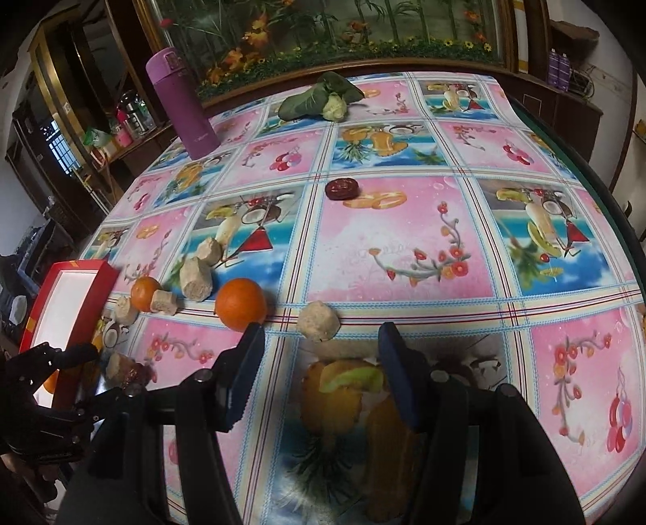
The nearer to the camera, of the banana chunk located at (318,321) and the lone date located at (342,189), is the banana chunk.
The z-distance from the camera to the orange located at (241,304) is thirteen centimetres.
